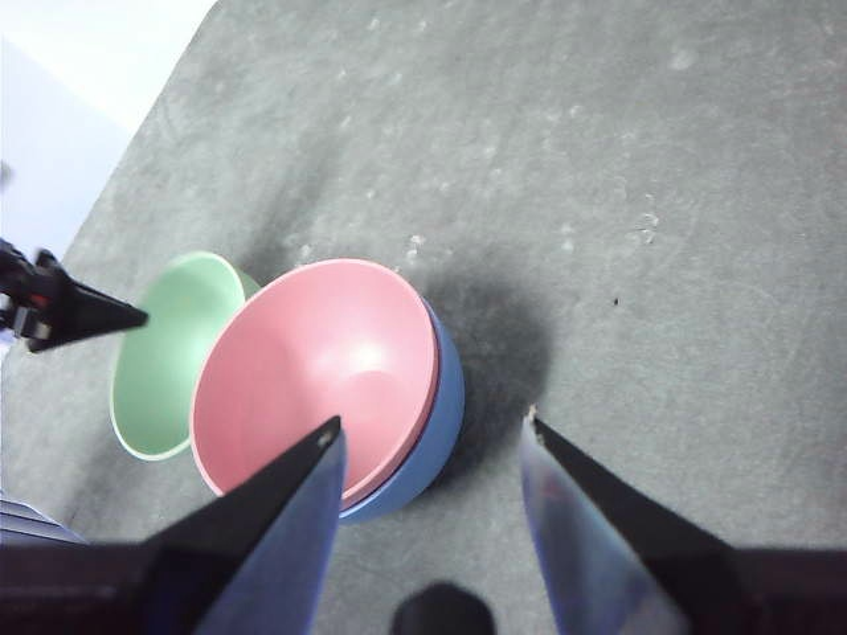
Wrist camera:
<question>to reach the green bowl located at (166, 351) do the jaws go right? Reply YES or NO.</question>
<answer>NO</answer>
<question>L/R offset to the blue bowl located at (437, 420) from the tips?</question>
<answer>2 millimetres right</answer>
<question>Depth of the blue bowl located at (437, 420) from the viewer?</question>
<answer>309 millimetres</answer>
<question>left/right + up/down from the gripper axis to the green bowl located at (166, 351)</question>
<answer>214 millimetres left and 128 millimetres down</answer>
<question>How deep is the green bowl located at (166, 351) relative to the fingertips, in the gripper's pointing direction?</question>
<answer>323 millimetres</answer>
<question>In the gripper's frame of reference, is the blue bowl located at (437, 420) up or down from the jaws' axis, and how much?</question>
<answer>90 millimetres down</answer>
